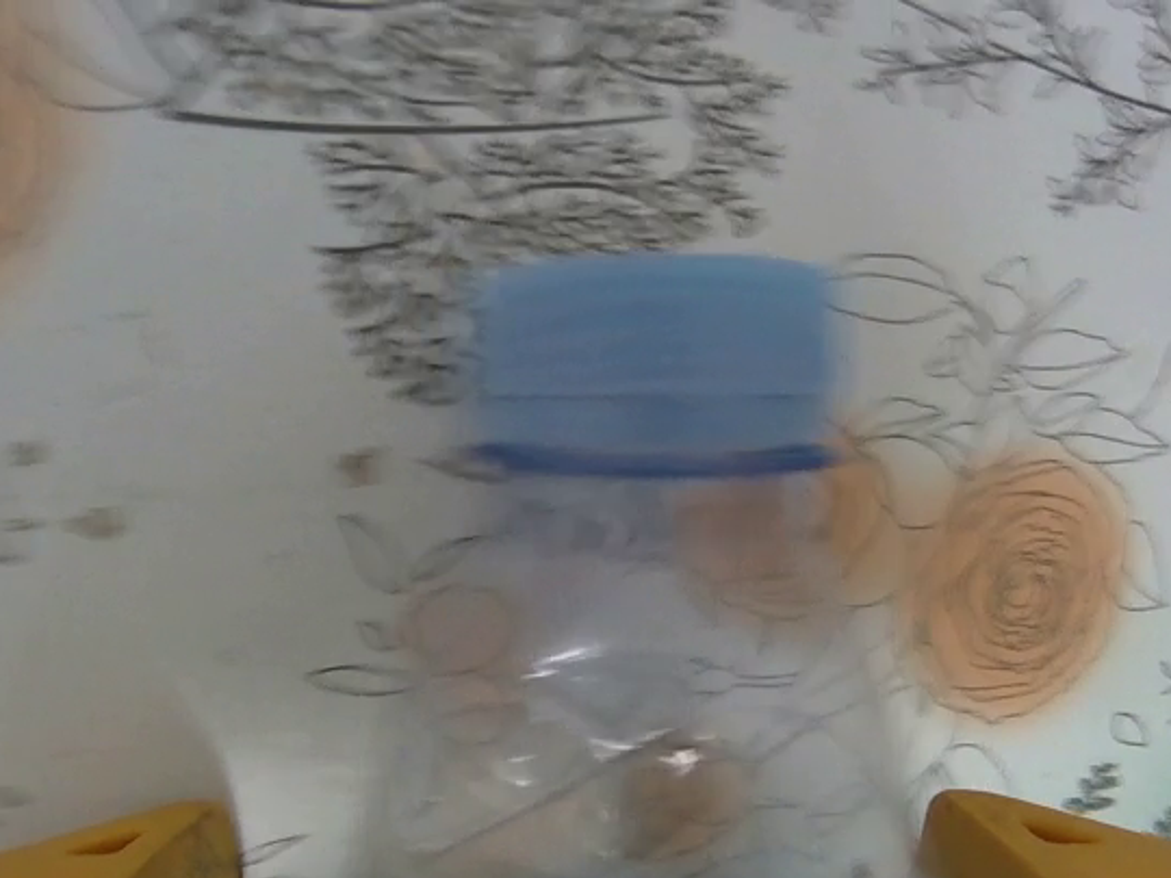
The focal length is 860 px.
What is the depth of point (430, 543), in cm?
9.5
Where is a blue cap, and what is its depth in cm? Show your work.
Location: (653, 365)
Edges: (652, 254), (652, 478)
Size in the image = 478 - 254 = 224 px
Actual size ≈ 2.5 cm
Distance = focal length * actual size / size in the image = 860 * 2.5 / 224 = 9.6 cm
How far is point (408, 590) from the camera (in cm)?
9.6
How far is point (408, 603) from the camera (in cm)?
9.6
